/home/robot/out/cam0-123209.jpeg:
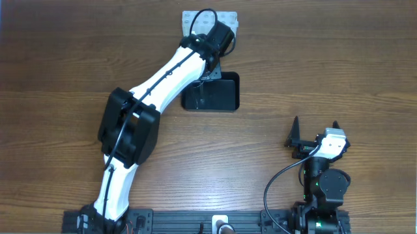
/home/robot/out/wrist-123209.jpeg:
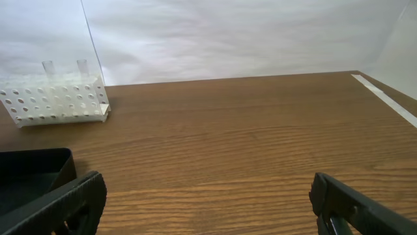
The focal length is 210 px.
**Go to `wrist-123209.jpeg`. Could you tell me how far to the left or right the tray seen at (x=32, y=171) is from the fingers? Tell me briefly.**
Should be 28.1 centimetres to the left.

